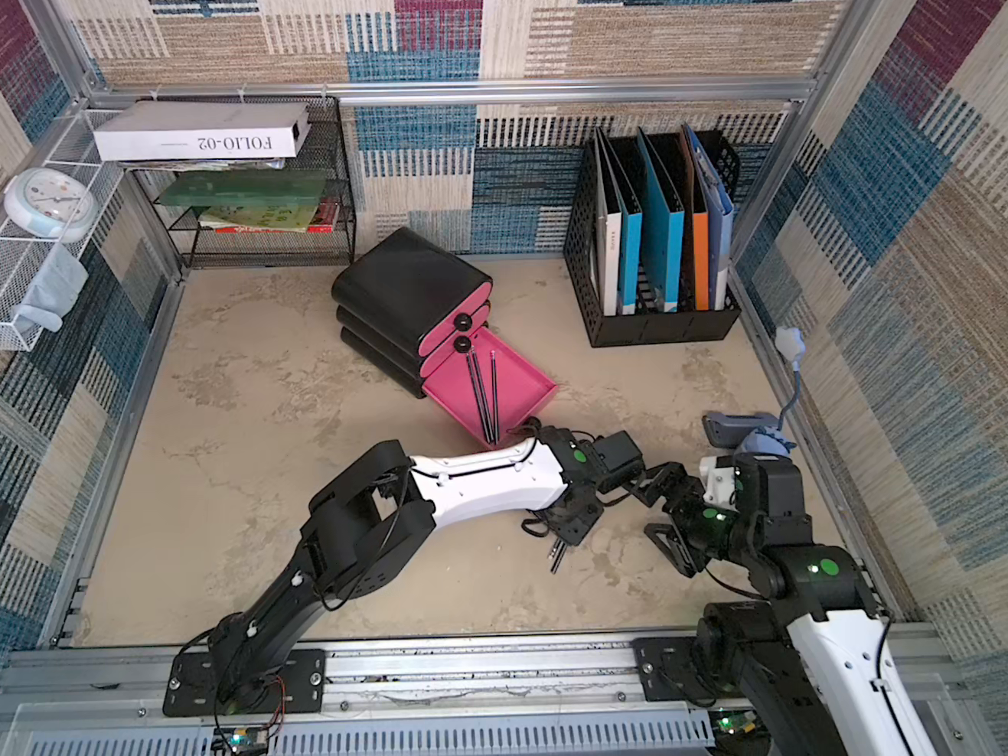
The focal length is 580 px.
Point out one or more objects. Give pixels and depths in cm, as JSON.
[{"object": "black pink drawer unit", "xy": [427, 330], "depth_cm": 88.5}, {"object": "pink bottom drawer", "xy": [523, 386], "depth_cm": 101.9}, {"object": "pink middle drawer", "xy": [443, 350], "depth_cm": 94.8}, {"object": "pink top drawer", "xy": [462, 311], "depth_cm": 92.4}, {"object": "green book", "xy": [198, 191], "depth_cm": 100.0}, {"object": "black plastic file organizer", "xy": [641, 250], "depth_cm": 92.0}]
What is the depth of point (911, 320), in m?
0.805
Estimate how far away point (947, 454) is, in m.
0.753
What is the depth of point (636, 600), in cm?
81.3
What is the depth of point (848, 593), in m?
0.530
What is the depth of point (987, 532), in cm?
70.0
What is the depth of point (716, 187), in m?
0.912
